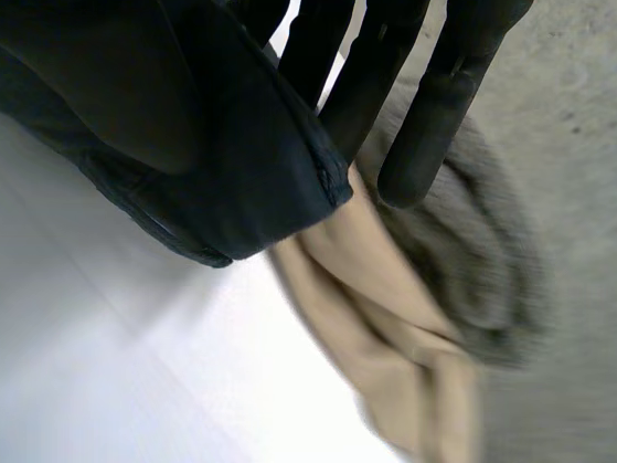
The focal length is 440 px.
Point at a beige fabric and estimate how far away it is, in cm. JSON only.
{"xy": [357, 292], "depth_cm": 25.2}
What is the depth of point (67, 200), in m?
0.171
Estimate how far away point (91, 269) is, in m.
0.166
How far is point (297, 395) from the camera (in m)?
0.224
